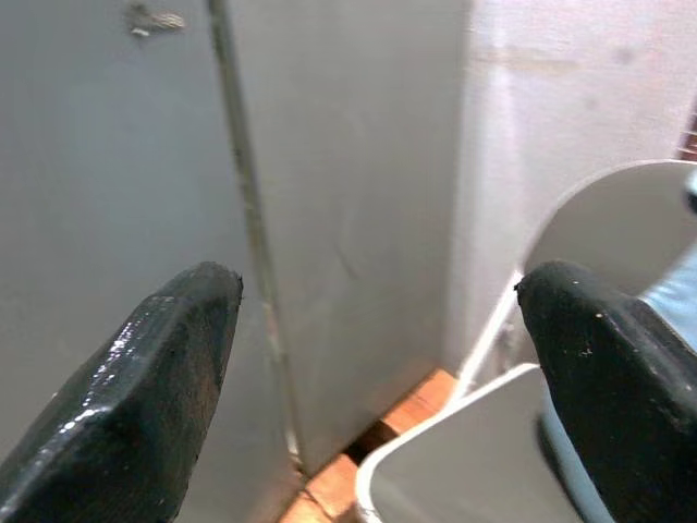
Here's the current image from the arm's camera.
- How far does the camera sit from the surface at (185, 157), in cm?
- That's 42 centimeters.
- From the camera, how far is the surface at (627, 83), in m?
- The surface at (627, 83) sits about 0.55 meters away.
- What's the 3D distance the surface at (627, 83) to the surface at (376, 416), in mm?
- ~710 millimeters
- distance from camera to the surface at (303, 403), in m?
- Close to 0.71 meters.
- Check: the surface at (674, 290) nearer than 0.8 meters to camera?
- Yes.
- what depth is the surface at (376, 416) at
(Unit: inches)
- Depth: 35 inches.
